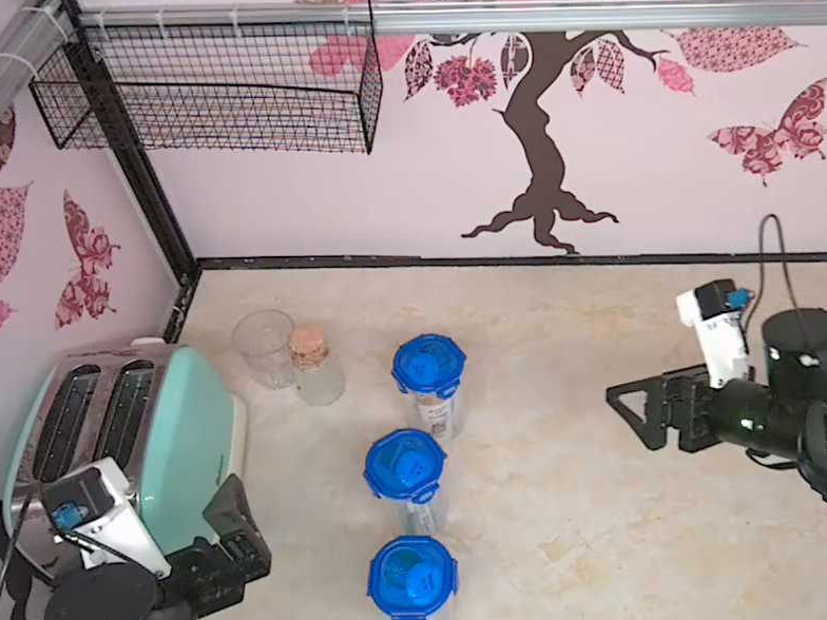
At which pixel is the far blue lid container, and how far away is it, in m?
(431, 369), 0.927 m
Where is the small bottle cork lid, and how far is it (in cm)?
(309, 347), 99.3 cm
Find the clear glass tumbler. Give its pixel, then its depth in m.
(264, 337), 1.088 m
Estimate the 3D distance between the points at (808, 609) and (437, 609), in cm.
43.7
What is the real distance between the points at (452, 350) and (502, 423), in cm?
15.7
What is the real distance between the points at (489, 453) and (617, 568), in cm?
22.4
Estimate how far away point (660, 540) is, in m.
0.94
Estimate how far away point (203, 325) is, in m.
1.16
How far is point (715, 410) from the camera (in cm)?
66.3
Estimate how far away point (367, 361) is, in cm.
111.9
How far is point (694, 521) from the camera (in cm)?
95.6
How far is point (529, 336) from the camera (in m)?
1.15
